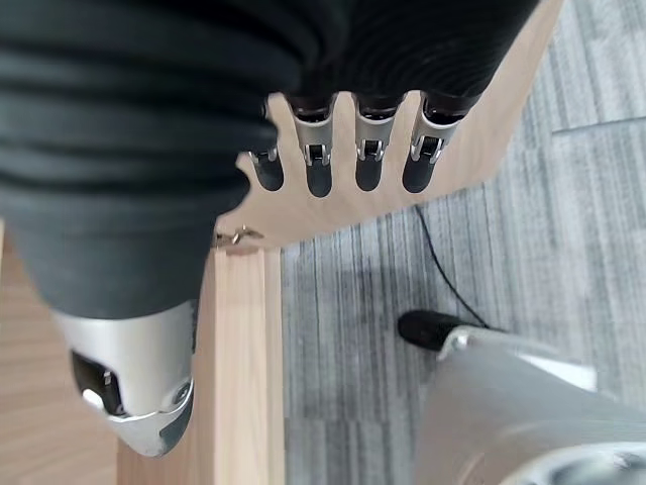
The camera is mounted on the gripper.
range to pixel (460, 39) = 6.6 cm
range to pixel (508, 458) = 14.4 cm
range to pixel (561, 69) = 54.7 cm
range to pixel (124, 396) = 7.5 cm
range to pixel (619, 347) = 48.1 cm
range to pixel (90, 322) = 6.4 cm
